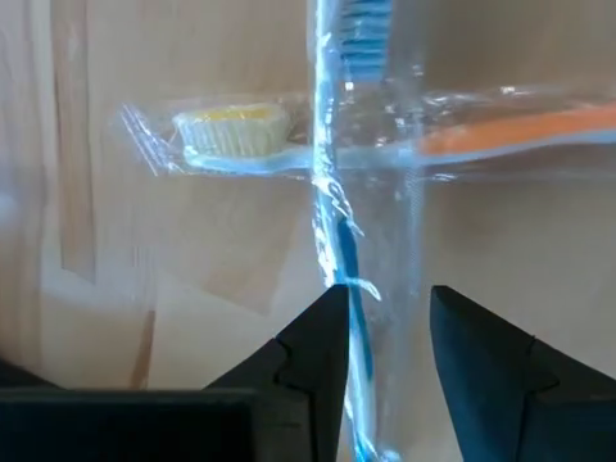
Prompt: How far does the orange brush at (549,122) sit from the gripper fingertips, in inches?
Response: 2.5 in

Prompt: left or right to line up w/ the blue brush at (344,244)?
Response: Left

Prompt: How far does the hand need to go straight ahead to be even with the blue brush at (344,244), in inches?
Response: 1.0 in

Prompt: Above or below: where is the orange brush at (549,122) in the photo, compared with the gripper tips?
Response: Above

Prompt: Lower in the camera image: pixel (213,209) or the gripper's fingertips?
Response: The gripper's fingertips

